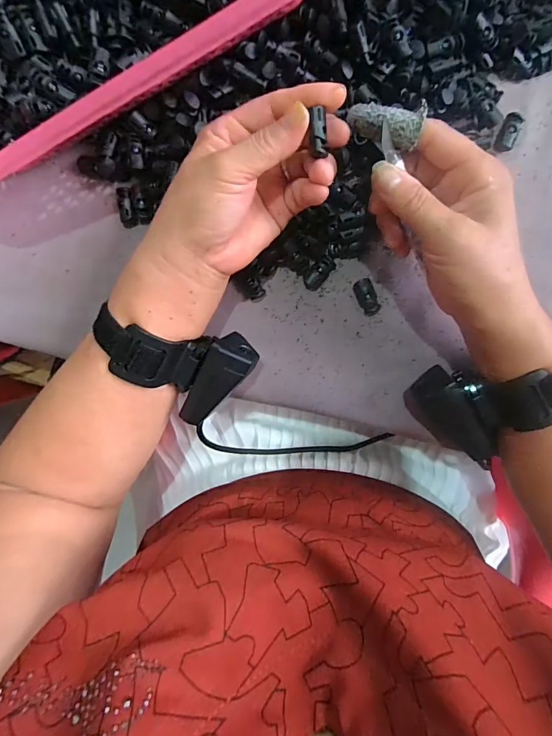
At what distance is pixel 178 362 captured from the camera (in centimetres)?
27.8

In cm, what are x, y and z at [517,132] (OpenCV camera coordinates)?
(18.9, -18.5, 26.5)

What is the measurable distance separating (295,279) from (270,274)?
0.068ft

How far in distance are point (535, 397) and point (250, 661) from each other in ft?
0.687

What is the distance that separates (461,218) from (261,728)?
10.32 inches

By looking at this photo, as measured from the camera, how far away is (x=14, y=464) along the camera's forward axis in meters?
0.292

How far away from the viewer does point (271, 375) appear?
12.44 inches

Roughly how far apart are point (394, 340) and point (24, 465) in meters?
0.273

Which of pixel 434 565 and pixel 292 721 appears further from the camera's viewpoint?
pixel 434 565

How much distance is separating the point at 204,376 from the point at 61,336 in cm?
13.1

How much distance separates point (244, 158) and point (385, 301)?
153 millimetres

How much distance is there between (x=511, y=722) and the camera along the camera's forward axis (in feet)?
0.558

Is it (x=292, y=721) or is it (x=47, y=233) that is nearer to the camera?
(x=292, y=721)

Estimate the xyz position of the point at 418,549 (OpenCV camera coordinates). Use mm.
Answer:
(85, 102, 233)

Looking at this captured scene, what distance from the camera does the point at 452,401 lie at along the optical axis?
0.260m

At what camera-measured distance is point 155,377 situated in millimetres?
272

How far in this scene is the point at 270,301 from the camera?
0.312 metres

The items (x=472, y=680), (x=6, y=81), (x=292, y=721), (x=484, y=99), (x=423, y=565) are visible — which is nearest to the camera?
(x=472, y=680)

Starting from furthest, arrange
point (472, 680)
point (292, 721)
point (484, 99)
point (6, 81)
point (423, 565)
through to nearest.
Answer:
1. point (6, 81)
2. point (484, 99)
3. point (423, 565)
4. point (292, 721)
5. point (472, 680)

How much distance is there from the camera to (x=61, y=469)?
27.9 cm

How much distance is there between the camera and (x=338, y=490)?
0.322 meters

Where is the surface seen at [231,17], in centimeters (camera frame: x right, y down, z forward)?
(-2.4, -19.5, 19.7)

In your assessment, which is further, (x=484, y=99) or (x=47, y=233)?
(x=47, y=233)
